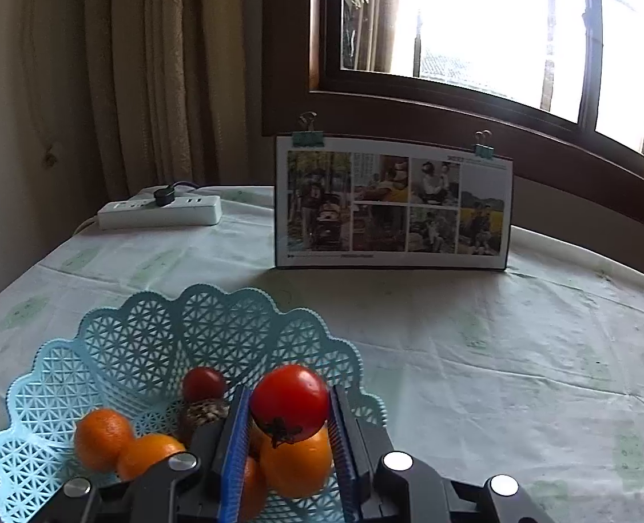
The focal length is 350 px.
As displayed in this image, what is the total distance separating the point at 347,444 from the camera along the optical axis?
0.083 metres

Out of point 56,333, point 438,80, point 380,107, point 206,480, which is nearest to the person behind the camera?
point 206,480

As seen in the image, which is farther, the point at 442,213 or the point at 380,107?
the point at 380,107

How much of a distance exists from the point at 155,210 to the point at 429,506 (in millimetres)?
485

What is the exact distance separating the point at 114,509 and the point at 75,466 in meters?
0.148

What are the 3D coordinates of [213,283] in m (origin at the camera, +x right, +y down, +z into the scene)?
(-0.109, 0.021, 0.342)

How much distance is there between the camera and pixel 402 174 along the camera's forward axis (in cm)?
37.3

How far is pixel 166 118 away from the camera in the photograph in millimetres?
653

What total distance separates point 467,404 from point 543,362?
11.0 cm

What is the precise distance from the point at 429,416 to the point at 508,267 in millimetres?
285

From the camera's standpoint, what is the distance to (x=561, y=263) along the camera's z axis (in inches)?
17.80

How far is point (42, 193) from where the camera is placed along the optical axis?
584 millimetres

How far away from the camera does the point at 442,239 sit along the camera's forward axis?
39.5 cm

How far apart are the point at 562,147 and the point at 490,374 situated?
0.681m

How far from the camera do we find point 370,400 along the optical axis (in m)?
0.168

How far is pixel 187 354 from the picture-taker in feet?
0.757

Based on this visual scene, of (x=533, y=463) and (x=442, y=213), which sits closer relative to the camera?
(x=533, y=463)

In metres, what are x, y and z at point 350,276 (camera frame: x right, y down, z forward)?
(0.030, 0.016, 0.372)

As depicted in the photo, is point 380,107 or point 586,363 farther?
point 380,107

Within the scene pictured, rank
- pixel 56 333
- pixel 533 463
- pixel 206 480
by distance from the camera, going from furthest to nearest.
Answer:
pixel 56 333
pixel 533 463
pixel 206 480

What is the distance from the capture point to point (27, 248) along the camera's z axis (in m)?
0.564

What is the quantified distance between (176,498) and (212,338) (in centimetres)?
18.6

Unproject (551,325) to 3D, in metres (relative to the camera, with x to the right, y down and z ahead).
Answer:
(0.255, 0.060, 0.324)
